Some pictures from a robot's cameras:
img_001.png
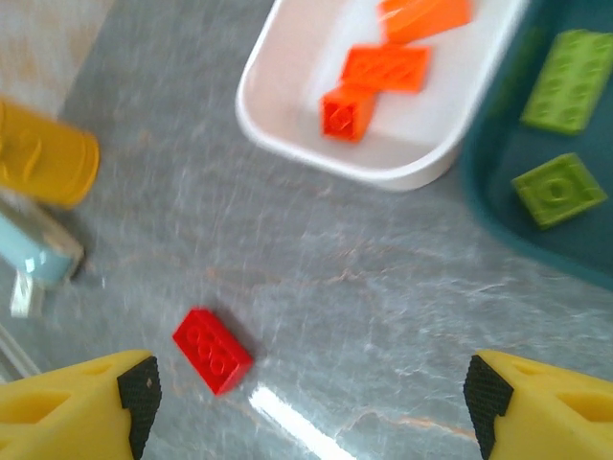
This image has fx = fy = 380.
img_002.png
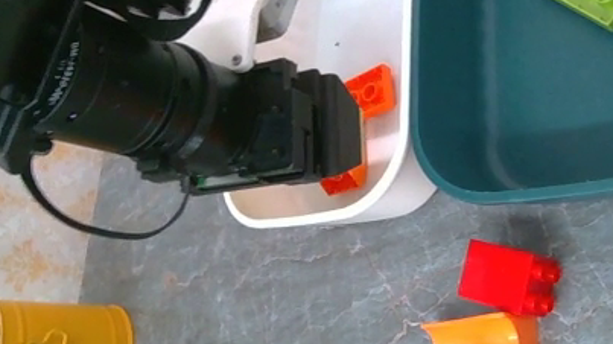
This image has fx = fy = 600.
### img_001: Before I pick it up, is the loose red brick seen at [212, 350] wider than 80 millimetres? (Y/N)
N.

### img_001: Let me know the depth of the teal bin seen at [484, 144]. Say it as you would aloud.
Two hundred fifteen millimetres.

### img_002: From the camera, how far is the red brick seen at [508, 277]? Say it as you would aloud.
Three hundred two millimetres.

